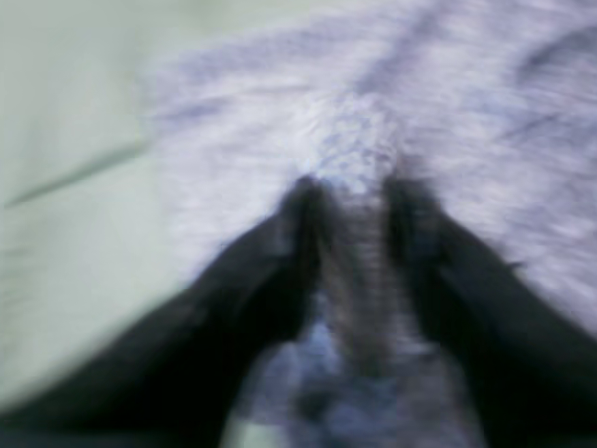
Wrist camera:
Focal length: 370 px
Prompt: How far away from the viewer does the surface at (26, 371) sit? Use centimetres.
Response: 19.8cm.

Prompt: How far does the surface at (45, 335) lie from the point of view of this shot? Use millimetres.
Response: It's roughly 198mm from the lens.

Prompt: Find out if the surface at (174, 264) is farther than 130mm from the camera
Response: yes

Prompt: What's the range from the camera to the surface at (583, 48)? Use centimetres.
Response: It's roughly 15.6cm from the lens.

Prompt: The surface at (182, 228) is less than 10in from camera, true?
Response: yes

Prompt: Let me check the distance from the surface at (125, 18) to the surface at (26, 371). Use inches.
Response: It's about 7.2in.

